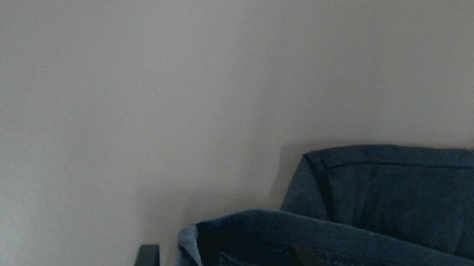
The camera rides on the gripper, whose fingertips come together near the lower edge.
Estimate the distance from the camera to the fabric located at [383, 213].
about 25 cm
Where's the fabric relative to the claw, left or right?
right
